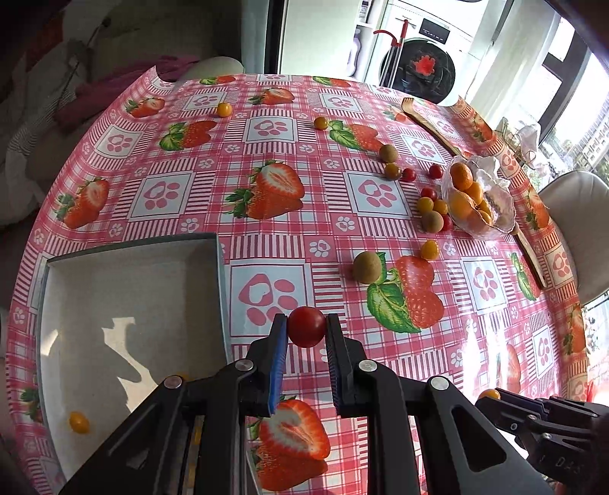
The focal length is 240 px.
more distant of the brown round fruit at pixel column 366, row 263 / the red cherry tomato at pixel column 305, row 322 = brown round fruit
